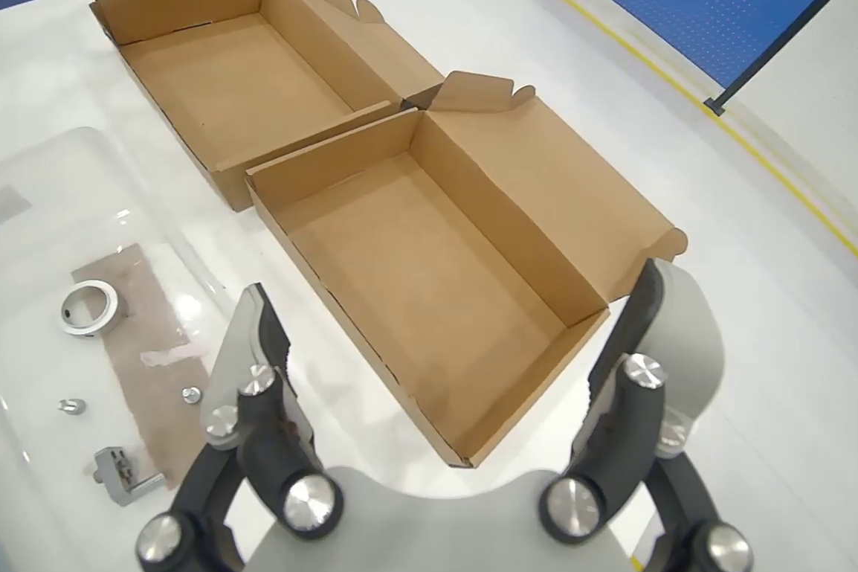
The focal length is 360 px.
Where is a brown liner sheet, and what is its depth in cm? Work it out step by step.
Location: (159, 320)
Endpoints: (118, 380), (201, 344)
Size in the image = sqrt((201 - 118)^2 + (380 - 344)^2) = 90 px
Physical size ≈ 6.9 cm
Depth = focal length * physical size / size in the image = 360 * 6.9 / 90 = 27.6 cm
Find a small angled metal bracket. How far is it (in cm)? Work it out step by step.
Location: (123, 474)
Endpoints: (111, 498), (134, 463)
Size in the image = sqrt((134 - 111)^2 + (498 - 463)^2) = 42 px
Physical size ≈ 2.8 cm
Depth = focal length * physical size / size in the image = 360 * 2.8 / 42 = 24.0 cm
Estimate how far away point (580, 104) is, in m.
1.99
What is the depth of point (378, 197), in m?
0.42
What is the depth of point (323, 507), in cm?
5.6
